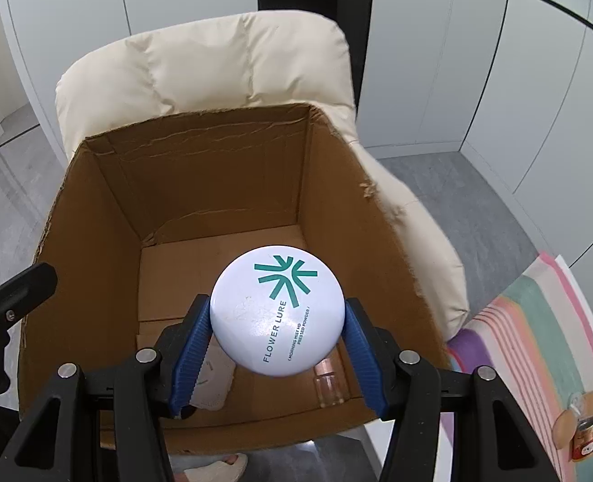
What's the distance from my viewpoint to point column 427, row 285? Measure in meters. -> 0.313 m.
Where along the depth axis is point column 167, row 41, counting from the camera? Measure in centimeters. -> 32.8 cm.
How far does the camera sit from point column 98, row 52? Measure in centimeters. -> 28.6 cm.
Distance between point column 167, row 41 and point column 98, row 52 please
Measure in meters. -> 0.120 m.
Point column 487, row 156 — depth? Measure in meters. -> 1.158 m.
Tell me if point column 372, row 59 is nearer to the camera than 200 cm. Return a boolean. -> True
